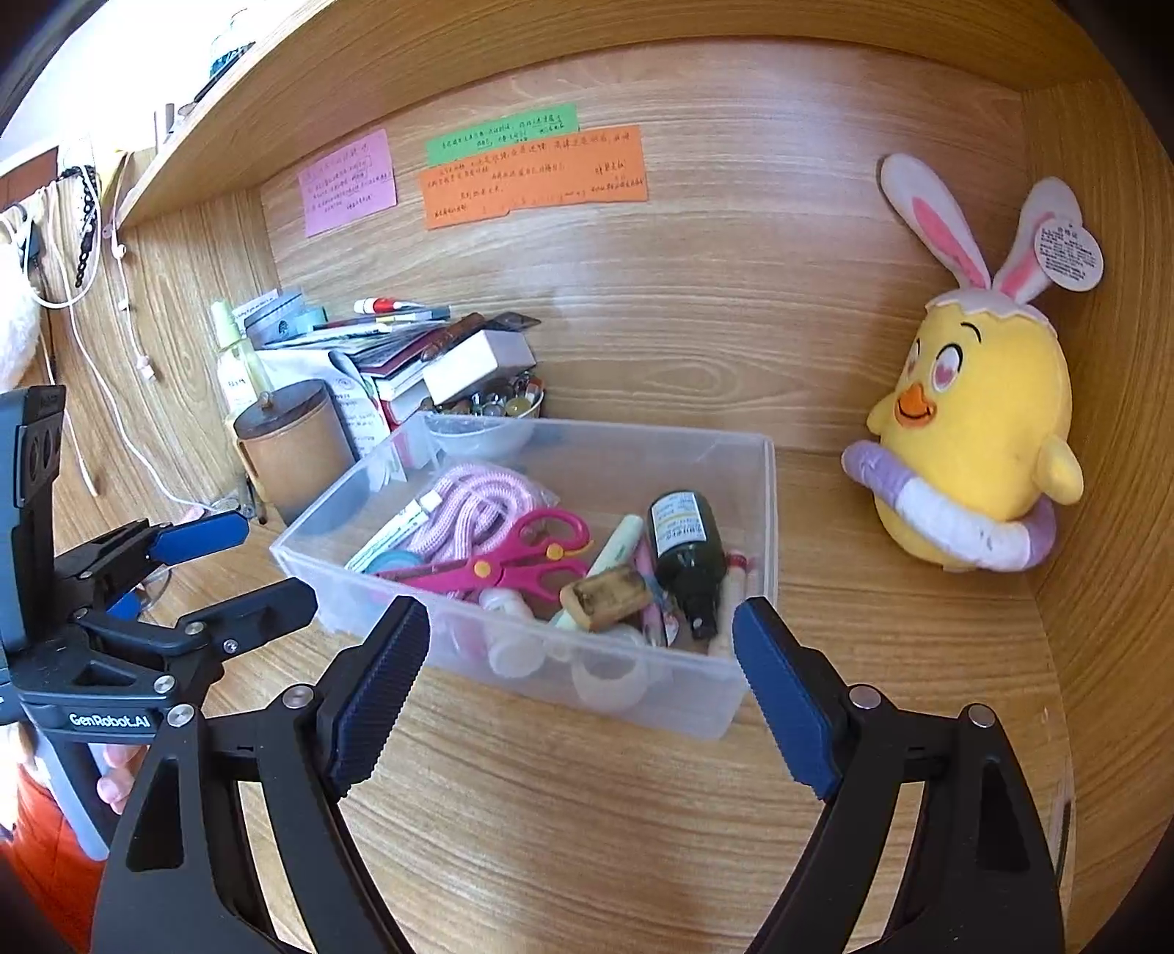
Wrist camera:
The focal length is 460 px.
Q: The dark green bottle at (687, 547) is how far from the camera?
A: 23.3 cm
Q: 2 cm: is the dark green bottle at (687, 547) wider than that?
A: yes
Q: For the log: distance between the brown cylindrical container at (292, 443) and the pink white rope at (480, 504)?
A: 16.9 cm
